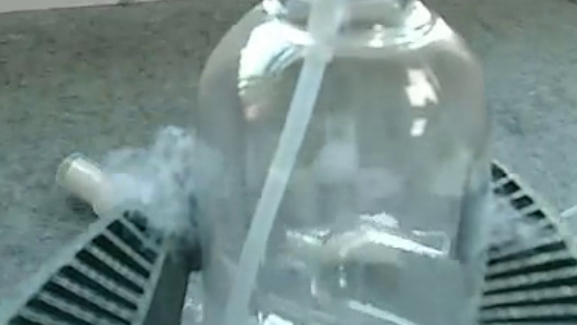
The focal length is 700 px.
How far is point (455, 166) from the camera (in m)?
0.10
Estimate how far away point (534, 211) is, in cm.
10.2
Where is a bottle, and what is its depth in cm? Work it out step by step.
Pixel: (372, 268)
Endpoints: (197, 184), (488, 184)
Apparent span = 488 - 197 = 291 px
True span ≈ 4.4 cm
Distance = focal length × true span / apparent span = 700 × 4.4 / 291 = 10.6 cm
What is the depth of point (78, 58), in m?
0.44
